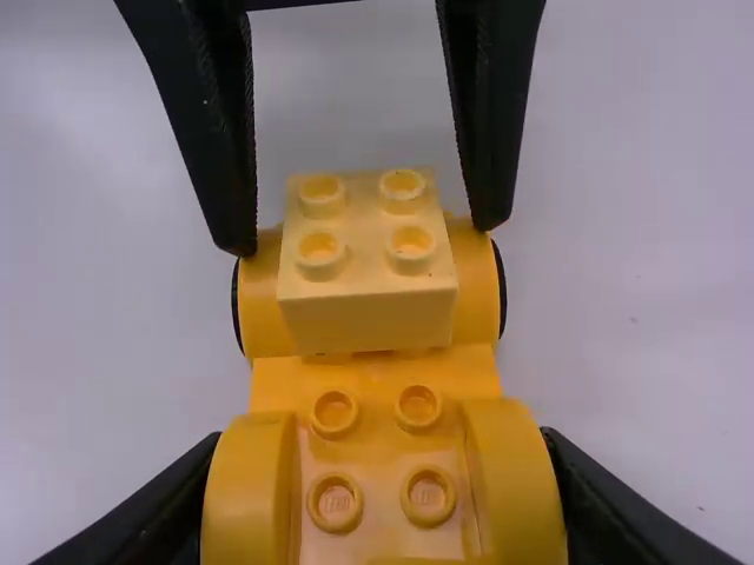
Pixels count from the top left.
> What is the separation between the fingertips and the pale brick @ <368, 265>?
About 4.0 centimetres straight-line.
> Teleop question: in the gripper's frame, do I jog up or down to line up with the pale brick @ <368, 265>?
The gripper should go up.
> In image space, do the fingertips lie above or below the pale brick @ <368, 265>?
The fingertips appear below the pale brick @ <368, 265> in the picture.
